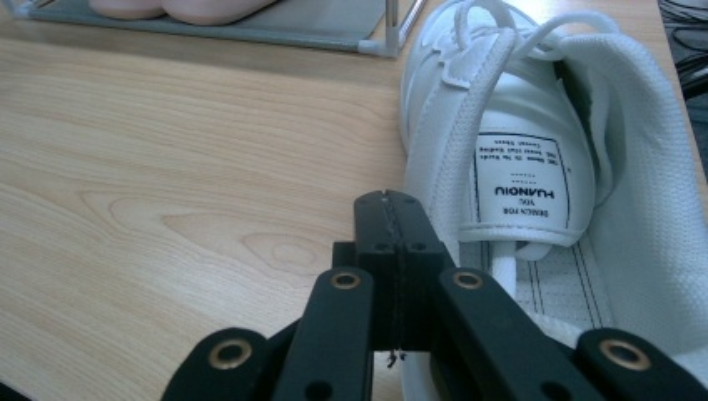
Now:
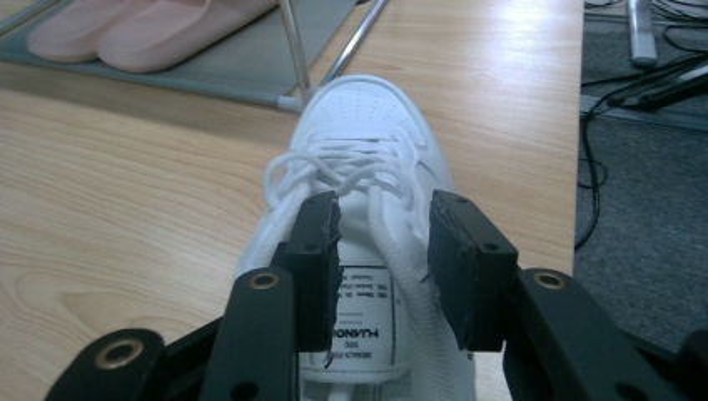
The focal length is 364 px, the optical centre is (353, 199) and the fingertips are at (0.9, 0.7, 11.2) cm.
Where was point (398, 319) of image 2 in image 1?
[571, 187]
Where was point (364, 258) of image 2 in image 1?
[529, 128]
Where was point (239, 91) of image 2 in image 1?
[314, 37]
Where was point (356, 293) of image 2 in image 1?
[526, 157]
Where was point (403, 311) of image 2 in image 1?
[575, 179]
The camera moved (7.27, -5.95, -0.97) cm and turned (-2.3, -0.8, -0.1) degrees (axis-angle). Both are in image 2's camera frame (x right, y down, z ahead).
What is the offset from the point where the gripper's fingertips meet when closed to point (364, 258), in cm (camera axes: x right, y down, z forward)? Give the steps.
In image 1: (529, 128)
Lens distortion: small
Without the rotation = (529, 128) rotated by (2.3, 0.8, 0.1) degrees = (537, 112)
Disparity in x = 537 - 364 = 173 px
Pixels from centre = 537 - 353 = 184 px
Depth = (focal length * move right - pixels from centre * move ahead) / disparity = (364 * 7.27 - 184 * (-0.97)) / 173 = (2646.28 - (-178.48)) / 173 = 2824.76 / 173 = 16.3 cm
Right of the camera = (x - centre x) * depth / focal length = (364 - 353) * 16.3 / 364 = 0.5 cm
Down from the camera = (y - centre y) * depth / focal length = (258 - 199) * 16.3 / 364 = 2.6 cm
Offset = (right, down, depth) - fingertips = (0.5, 2.6, 16.3) - (0.9, 0.7, 11.2) = (-0.4, 1.9, 5.1) cm
Is that point where the fingertips would close? no
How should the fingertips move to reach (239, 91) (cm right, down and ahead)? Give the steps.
In image 1: (314, 37)
Lens distortion: small
Without the rotation = (314, 37) rotated by (2.3, 0.8, 0.1) degrees = (319, 19)
Disparity in x = 319 - 239 = 80 px
Pixels from centre = 319 - 353 = -34 px
Depth = (focal length * move right - pixels from centre * move ahead) / disparity = (364 * 7.27 - (-34) * (-0.97)) / 80 = (2646.28 - 32.98) / 80 = 2613.3 / 80 = 32.7 cm
Right of the camera = (x - centre x) * depth / focal length = (239 - 353) * 32.7 / 364 = -10.2 cm
Down from the camera = (y - centre y) * depth / focal length = (91 - 199) * 32.7 / 364 = -9.7 cm
Offset = (right, down, depth) - fingertips = (-10.2, -9.7, 32.7) - (0.9, 0.7, 11.2) = (-11.1, -10.4, 21.5) cm
Is that point where the fingertips would close? no
